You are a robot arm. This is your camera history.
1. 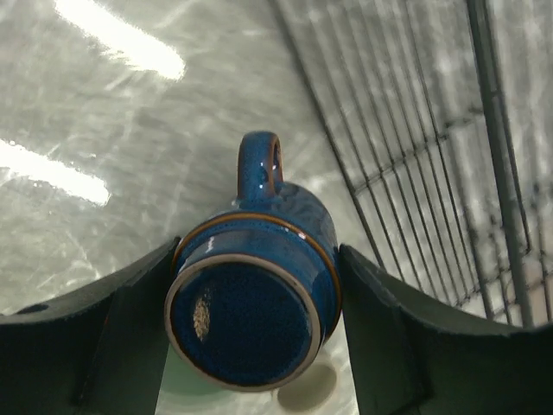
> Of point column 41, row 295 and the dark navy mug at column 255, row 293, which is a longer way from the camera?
Point column 41, row 295
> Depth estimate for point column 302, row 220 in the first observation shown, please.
0.121 metres
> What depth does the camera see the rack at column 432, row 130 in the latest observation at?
0.330 metres
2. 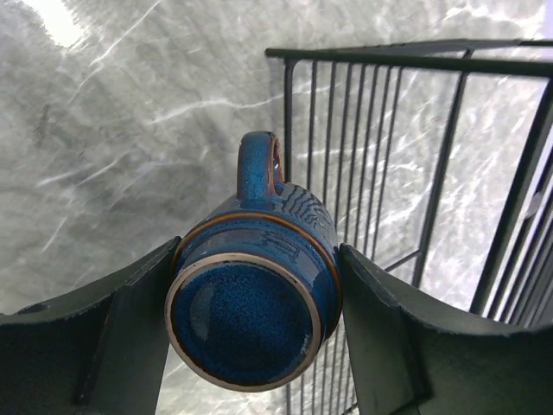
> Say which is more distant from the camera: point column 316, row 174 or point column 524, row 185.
Point column 316, row 174
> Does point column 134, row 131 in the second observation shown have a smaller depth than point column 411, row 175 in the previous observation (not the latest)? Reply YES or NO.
YES
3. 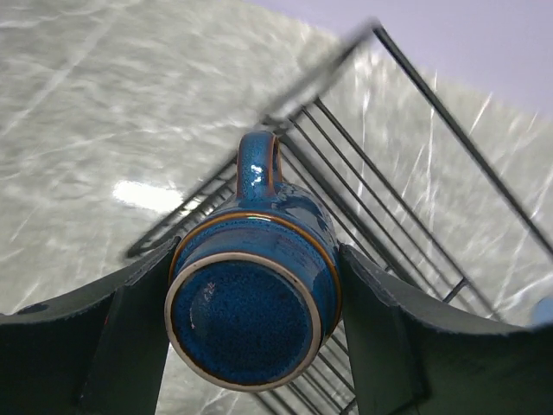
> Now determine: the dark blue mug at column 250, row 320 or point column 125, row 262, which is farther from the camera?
Point column 125, row 262
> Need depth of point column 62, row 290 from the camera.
0.365 metres
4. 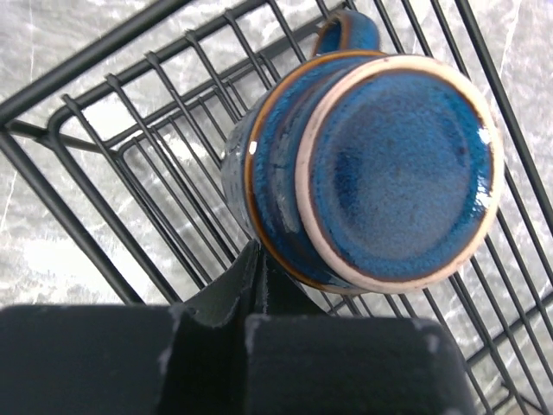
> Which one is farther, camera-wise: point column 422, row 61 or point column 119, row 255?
Point column 119, row 255
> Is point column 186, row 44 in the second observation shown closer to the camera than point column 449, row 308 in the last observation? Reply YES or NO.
YES
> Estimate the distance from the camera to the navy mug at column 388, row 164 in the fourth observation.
0.089 metres
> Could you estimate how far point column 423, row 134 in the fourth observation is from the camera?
0.089 metres
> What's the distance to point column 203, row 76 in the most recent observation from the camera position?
0.268 metres
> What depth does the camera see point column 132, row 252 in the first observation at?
0.265 metres
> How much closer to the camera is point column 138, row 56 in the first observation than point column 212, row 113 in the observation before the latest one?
0.177 metres
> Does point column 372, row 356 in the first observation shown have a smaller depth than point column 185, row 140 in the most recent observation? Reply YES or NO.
YES
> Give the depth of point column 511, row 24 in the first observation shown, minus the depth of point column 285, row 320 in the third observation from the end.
0.223 metres
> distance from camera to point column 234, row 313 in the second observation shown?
0.105 metres
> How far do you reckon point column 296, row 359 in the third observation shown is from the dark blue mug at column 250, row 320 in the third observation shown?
0.019 metres
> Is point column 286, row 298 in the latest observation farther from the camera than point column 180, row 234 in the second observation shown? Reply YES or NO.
NO
